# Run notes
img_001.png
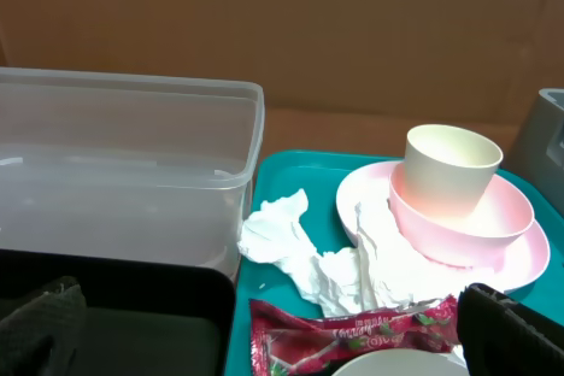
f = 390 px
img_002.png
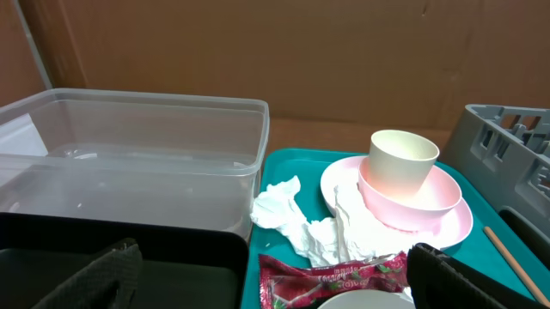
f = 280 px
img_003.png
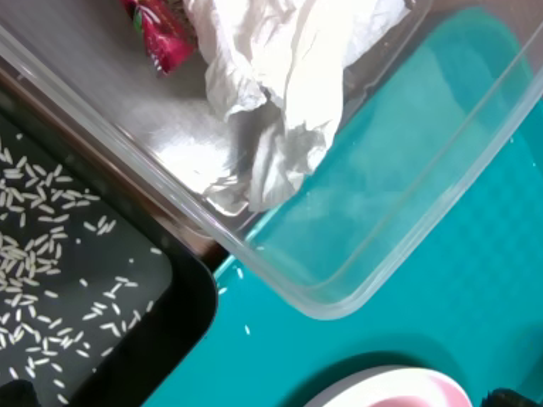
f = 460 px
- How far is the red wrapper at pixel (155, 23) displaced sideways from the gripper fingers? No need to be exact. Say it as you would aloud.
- left by four centimetres
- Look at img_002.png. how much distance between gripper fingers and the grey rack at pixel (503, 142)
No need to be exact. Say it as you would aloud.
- forty-one centimetres
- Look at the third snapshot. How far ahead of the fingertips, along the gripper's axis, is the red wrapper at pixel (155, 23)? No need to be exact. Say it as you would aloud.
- twelve centimetres
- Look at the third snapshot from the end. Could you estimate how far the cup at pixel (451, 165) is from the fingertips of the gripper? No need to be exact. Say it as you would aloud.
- twenty-five centimetres
